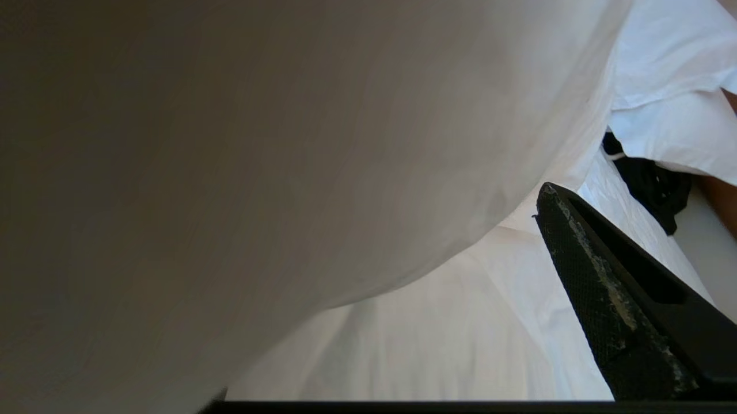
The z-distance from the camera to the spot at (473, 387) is 0.218 meters.
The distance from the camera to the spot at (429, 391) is 0.202 meters.
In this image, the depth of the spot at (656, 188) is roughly 0.852 meters.
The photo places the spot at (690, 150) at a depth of 0.799 meters.
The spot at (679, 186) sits 0.865 meters from the camera.
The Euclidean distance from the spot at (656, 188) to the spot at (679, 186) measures 0.066 meters.
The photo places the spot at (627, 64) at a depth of 0.881 meters.
